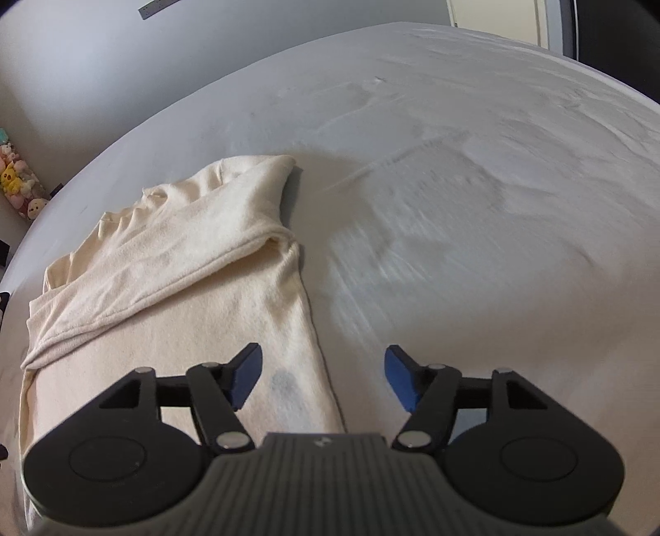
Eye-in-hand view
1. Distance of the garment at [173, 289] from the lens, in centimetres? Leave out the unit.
23.9
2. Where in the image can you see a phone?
Not visible.
